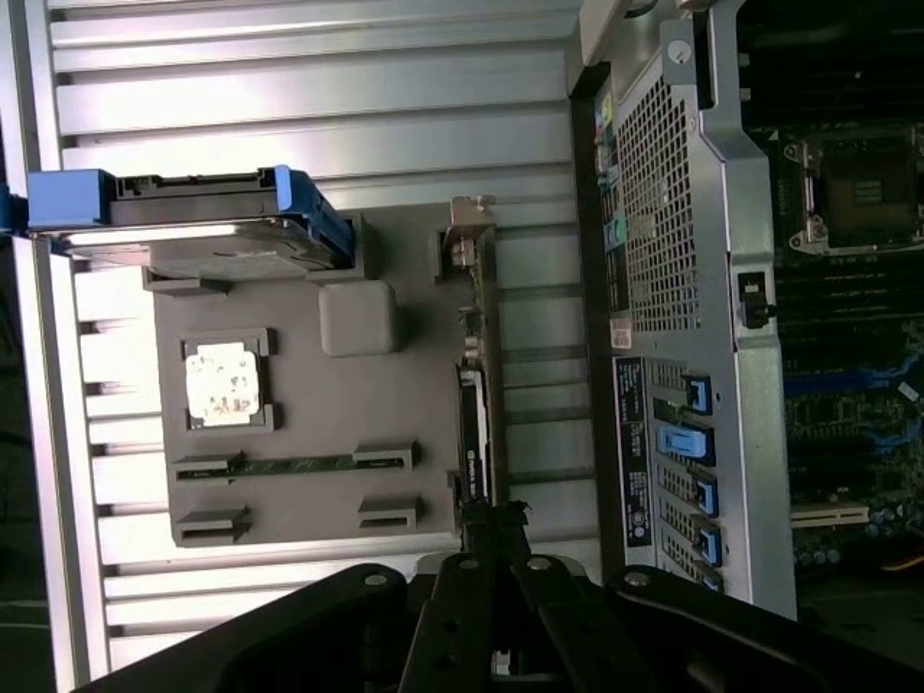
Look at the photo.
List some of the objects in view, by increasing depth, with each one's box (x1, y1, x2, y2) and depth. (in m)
- hard drive: [30, 166, 355, 282], 0.215 m
- metal computer case: [569, 0, 796, 615], 0.221 m
- computer motherboard: [752, 123, 924, 575], 0.347 m

